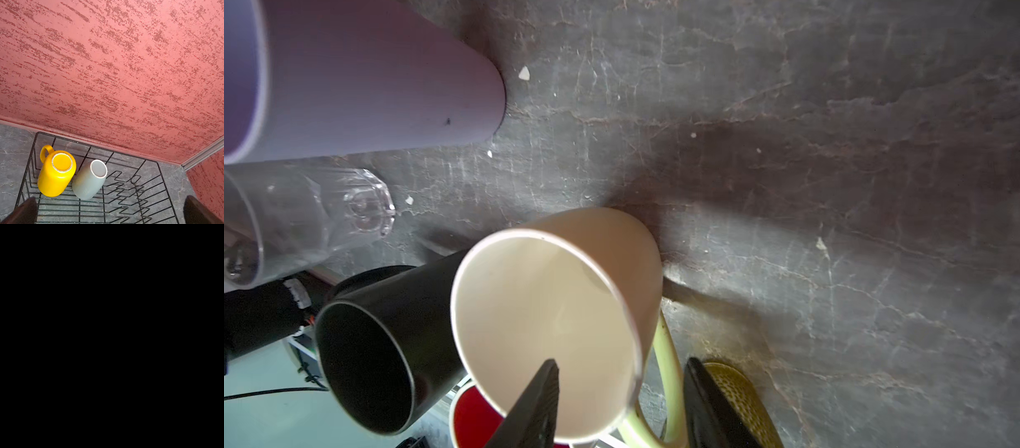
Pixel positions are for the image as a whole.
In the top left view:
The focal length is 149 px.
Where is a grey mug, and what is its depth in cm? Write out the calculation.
Pixel: (89, 183)
Endpoints: (76, 196), (104, 162)
Size in the image = √((104 − 76)² + (196 − 162)²) = 44 px
Physical size ≈ 12.0 cm
Distance = focal length × physical size / size in the image = 149 × 12.0 / 44 = 40.6 cm
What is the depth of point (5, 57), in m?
0.377
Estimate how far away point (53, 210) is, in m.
0.391
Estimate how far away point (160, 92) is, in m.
0.504
